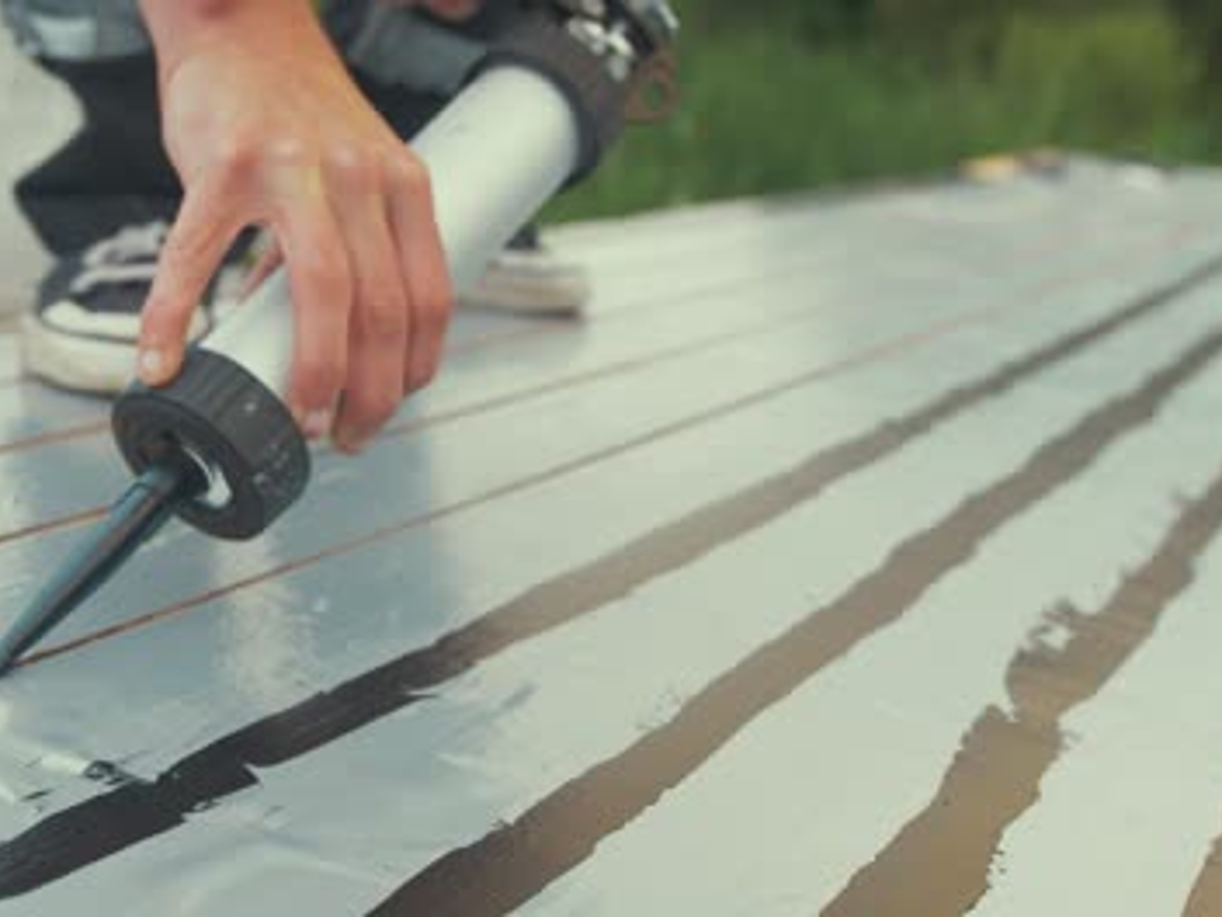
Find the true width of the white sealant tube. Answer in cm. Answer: 4.6 centimeters
